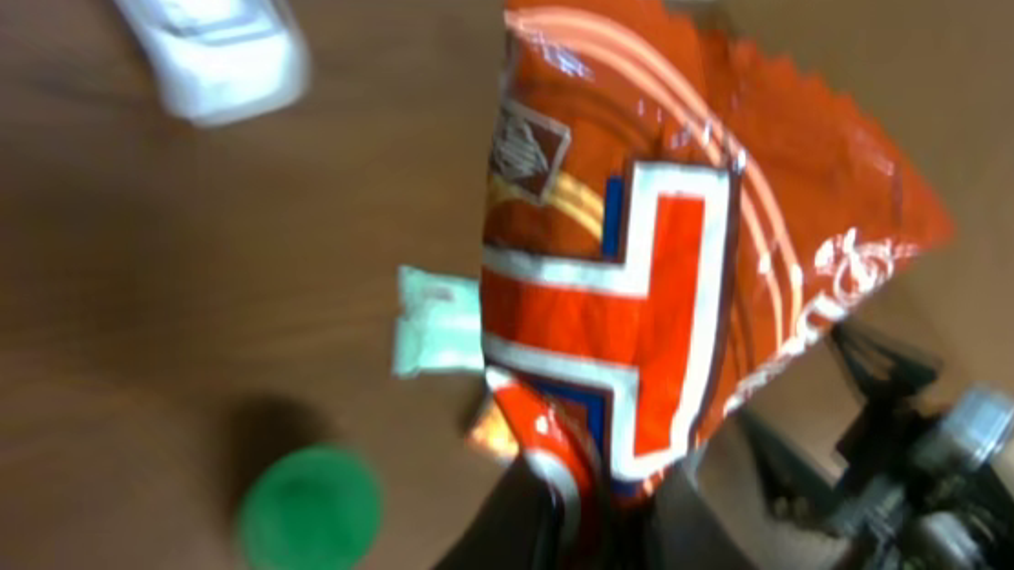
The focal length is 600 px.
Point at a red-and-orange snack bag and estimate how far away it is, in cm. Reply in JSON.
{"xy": [713, 205], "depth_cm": 7.3}
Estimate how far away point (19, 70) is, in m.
0.408
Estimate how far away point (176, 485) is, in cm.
34.6
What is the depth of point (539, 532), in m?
0.063
